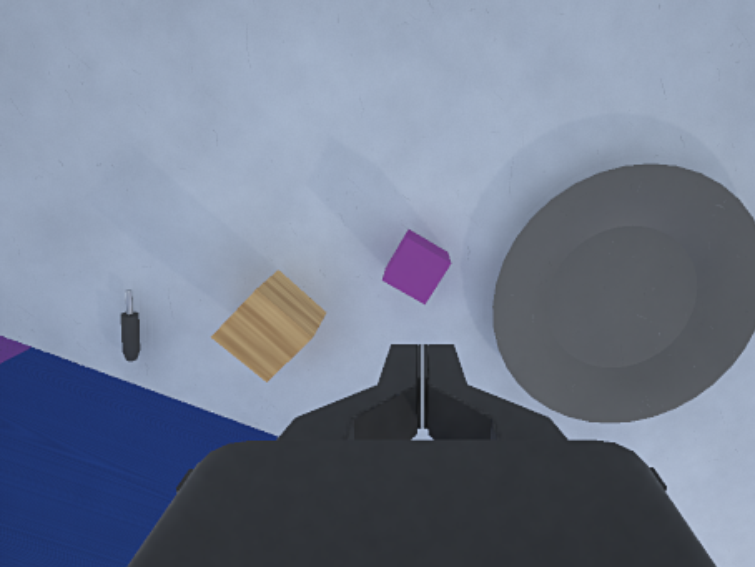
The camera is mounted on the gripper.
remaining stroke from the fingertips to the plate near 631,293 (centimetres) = 16.9
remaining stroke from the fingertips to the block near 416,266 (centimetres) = 14.1
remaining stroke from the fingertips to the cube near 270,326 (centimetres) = 12.6
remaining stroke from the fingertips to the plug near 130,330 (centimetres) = 15.9
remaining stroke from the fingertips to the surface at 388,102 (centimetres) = 17.4
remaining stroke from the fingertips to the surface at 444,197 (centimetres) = 17.3
